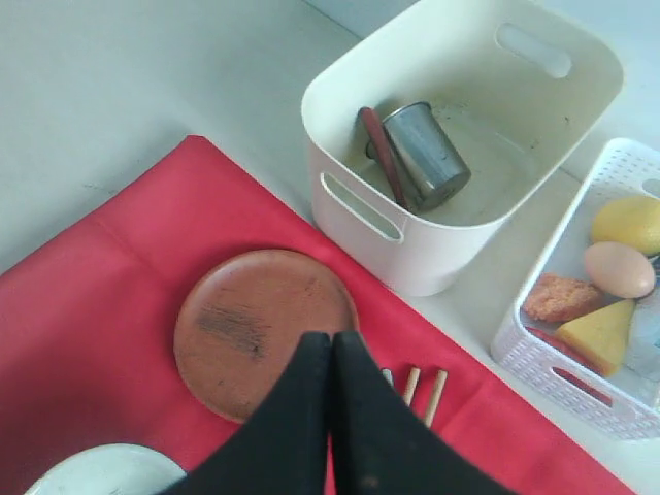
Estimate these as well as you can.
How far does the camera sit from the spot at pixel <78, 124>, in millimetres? 553mm
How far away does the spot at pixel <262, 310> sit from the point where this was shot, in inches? 17in
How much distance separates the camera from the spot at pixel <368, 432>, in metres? 0.08m
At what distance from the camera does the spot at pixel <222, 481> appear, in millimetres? 63mm
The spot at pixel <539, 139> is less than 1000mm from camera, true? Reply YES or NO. YES
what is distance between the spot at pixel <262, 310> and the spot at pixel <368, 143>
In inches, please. 7in
